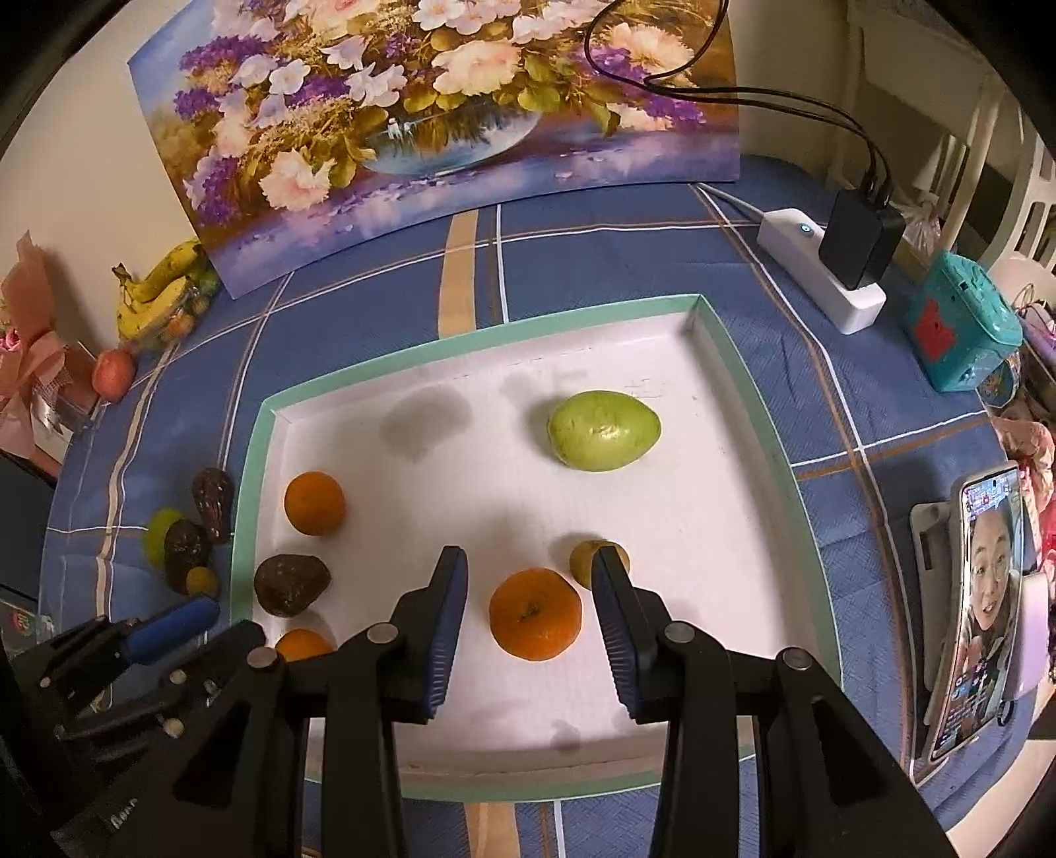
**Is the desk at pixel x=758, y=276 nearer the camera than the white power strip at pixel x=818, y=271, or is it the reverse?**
Should be the white power strip.

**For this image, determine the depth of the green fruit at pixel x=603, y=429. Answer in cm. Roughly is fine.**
18 cm from the camera.

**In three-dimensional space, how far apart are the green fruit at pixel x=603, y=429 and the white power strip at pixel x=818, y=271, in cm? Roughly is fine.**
I get 22 cm.

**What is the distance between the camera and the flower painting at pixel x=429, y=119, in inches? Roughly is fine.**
Its depth is about 10 in.

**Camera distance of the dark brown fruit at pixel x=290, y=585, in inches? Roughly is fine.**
The depth is 7 in.

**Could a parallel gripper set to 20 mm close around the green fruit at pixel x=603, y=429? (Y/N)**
N.

